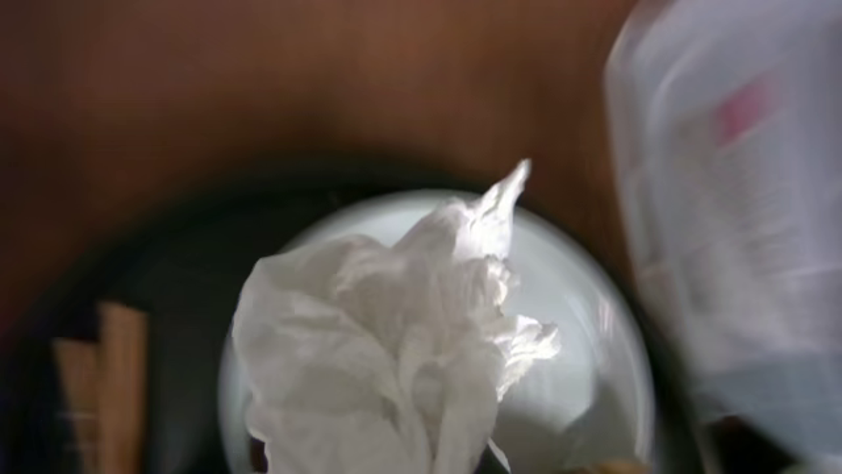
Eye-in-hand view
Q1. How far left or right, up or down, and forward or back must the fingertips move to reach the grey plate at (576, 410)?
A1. Go 8.5 cm to the right, 10.9 cm down and 9.8 cm forward.

